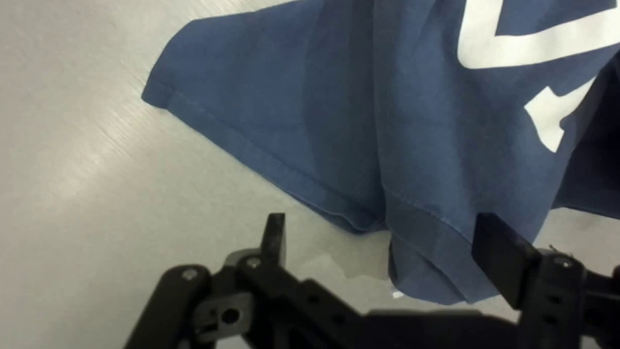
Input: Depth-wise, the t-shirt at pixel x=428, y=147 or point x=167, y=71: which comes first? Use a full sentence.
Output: In this photo, of the t-shirt at pixel x=428, y=147 and point x=167, y=71, the one closer to the camera is the t-shirt at pixel x=428, y=147.
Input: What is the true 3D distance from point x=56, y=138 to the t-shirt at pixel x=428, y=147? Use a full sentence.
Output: From point x=56, y=138 to the t-shirt at pixel x=428, y=147 it is 23.9 centimeters.
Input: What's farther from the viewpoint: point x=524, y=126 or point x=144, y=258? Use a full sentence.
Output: Of point x=524, y=126 and point x=144, y=258, the one with the larger depth is point x=144, y=258.
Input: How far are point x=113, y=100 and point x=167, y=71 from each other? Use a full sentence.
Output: The Euclidean distance from point x=113, y=100 to point x=167, y=71 measures 4.4 centimeters.
